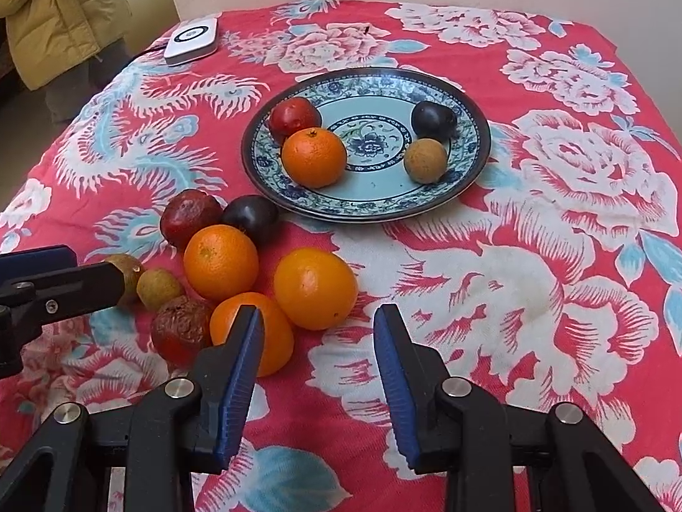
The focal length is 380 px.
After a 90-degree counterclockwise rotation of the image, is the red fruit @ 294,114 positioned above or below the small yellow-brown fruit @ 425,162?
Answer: below
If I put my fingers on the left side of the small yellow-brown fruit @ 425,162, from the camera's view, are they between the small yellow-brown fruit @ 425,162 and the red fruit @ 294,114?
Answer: yes
